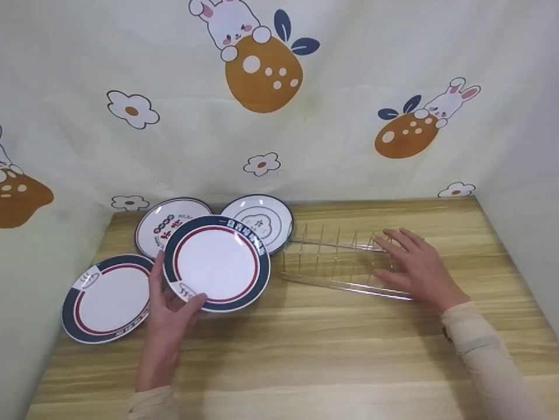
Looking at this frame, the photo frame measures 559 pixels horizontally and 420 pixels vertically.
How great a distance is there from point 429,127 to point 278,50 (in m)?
0.349

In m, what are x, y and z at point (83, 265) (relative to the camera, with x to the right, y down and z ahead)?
(-0.454, 0.127, 0.730)

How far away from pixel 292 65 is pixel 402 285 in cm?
43.9

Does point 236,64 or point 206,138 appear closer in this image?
point 236,64

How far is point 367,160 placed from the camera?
0.701 meters

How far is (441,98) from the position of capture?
54.8 cm

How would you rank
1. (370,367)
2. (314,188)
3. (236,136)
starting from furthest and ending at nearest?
1. (314,188)
2. (236,136)
3. (370,367)

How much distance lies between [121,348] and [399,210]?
2.339ft

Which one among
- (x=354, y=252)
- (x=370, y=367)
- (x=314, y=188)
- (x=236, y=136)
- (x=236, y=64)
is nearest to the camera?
(x=236, y=64)

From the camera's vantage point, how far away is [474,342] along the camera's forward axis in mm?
474

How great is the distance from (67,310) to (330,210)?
0.637 metres

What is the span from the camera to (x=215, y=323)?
64.0cm

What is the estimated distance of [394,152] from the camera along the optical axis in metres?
0.668

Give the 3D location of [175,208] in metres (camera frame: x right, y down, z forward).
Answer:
(-0.278, -0.004, 0.830)

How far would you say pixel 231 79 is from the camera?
1.696ft

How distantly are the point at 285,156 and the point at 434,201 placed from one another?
44.0 centimetres

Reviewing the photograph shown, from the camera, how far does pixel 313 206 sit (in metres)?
0.833

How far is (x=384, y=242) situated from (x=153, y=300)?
441mm

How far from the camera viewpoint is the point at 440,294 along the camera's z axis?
20.79 inches

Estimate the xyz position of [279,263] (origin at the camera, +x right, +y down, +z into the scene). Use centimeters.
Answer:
(0.1, 12.6, 72.0)

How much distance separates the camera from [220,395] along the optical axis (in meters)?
0.546

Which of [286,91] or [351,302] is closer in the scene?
[286,91]

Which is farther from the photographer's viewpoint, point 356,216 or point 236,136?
point 356,216
